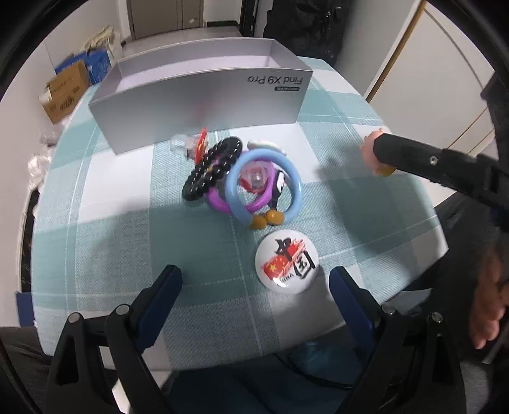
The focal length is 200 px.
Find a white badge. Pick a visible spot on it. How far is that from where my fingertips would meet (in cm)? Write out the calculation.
Where the fingertips would meet: at (254, 268), depth ≈ 13.1 cm
White badge: at (287, 256), depth ≈ 12.0 cm
Ahead = object depth - fingertip depth = 12.0 - 13.1 = -1.1 cm
Right of the fingertips ≈ 2.1 cm
Down from the fingertips ≈ -1.0 cm
Total distance = √(ahead² + right² + down²) = √((-1.1)² + 2.1² + (-1.0)²) = 2.6 cm
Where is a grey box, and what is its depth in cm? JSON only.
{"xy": [158, 94], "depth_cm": 10.9}
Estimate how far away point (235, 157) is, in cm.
10.9
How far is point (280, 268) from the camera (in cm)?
11.7
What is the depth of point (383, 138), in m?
0.090
